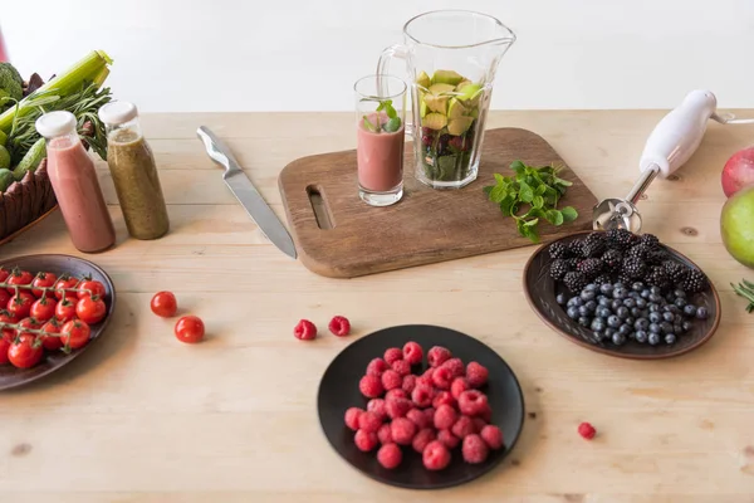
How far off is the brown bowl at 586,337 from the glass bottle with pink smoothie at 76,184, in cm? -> 59.5 centimeters
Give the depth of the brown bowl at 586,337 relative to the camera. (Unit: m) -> 1.164 meters
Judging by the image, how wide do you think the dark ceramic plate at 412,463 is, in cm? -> 20.6 centimeters
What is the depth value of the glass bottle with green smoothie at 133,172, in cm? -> 126.8 centimeters
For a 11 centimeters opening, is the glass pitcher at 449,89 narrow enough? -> no
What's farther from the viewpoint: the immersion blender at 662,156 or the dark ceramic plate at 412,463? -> the immersion blender
